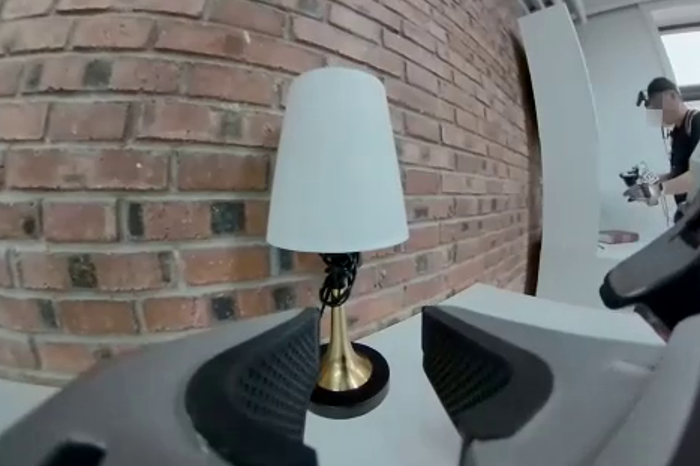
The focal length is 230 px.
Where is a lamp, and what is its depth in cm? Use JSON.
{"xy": [335, 180], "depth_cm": 19.5}
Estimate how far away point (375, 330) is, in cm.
39.7
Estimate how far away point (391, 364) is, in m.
0.304
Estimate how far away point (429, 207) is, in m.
0.489
